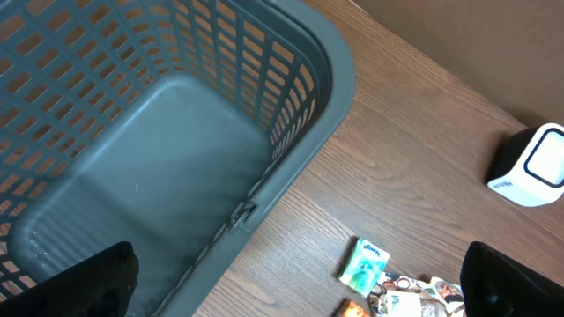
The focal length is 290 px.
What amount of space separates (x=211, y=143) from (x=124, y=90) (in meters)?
0.148

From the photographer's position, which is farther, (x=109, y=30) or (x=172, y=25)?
(x=172, y=25)

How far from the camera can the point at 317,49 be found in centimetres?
23.0

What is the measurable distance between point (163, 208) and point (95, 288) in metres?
0.382

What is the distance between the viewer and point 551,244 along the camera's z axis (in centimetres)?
50.8

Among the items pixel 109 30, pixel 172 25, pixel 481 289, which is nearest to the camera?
pixel 481 289

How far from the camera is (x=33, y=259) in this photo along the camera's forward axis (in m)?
0.395

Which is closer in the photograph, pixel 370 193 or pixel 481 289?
pixel 481 289

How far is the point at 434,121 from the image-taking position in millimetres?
540

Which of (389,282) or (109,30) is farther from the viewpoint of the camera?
(389,282)

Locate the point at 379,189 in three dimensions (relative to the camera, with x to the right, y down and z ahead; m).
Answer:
(0.168, 0.053, 0.499)

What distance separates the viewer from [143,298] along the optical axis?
398 millimetres

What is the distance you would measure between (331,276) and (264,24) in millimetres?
382

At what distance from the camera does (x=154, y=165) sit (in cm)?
44.1

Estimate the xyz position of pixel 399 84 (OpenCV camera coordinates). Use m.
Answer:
(0.225, -0.144, 0.551)

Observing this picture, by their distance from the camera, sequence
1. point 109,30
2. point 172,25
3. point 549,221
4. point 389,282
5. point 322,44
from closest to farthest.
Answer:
point 322,44 < point 109,30 < point 172,25 < point 389,282 < point 549,221

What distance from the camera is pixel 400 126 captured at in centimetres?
53.1

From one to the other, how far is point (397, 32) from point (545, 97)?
0.284 m

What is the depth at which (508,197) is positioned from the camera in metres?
0.511

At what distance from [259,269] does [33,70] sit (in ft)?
1.241

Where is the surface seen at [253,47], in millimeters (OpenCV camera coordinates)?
(-33, -126, 321)

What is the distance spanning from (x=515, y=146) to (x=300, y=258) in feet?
1.381

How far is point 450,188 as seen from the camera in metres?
0.513
